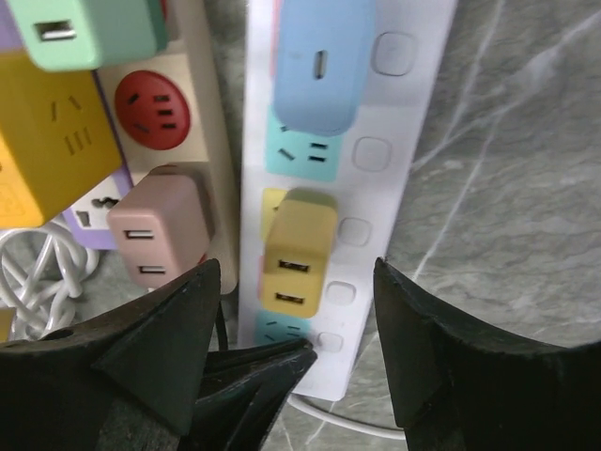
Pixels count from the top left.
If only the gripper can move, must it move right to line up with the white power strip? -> Yep.
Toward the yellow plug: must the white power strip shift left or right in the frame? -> Left.
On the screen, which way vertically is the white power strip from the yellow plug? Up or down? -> Up.
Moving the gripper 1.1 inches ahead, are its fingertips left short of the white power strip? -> Yep.
